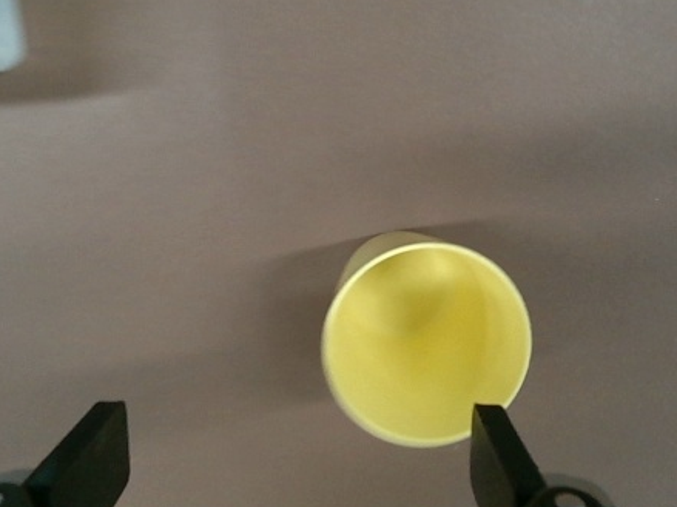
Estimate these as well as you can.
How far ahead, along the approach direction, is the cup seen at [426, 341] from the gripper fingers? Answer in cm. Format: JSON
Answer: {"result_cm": 12.3}
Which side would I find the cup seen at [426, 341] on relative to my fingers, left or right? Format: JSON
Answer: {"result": "right"}
